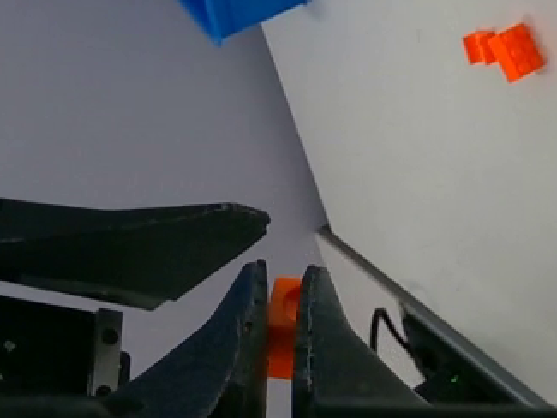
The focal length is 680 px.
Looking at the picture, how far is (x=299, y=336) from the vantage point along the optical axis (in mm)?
102

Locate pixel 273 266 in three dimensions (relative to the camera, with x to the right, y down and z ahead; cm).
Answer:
(-0.6, 7.0, 82.4)

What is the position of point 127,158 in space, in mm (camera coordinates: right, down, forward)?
(-157, -53, 711)

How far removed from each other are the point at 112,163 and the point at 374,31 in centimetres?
35.2

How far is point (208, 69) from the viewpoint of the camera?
70.8 cm

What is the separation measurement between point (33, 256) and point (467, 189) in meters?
0.318

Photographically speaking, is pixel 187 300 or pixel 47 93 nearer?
pixel 47 93

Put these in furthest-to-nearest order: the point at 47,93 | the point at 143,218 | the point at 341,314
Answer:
the point at 47,93
the point at 143,218
the point at 341,314

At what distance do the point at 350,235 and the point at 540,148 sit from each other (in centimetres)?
38.9

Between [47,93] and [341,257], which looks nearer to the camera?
[47,93]

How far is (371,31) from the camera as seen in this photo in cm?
46.1

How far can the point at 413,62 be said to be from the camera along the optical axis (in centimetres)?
42.7

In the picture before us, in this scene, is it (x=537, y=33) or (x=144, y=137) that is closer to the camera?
(x=537, y=33)

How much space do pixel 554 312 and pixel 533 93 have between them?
0.510 ft

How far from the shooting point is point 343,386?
3.18 inches

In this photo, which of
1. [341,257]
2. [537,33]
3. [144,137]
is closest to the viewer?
[537,33]

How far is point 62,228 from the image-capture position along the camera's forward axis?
18.6 centimetres

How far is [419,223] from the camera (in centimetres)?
54.4

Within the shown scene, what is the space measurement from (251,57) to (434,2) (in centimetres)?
36.7

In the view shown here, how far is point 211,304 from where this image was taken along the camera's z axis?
2.629 ft

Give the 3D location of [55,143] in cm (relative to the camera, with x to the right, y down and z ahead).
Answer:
(-22.1, -6.6, 68.0)

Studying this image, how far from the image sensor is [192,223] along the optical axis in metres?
0.178

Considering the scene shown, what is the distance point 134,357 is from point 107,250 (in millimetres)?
631
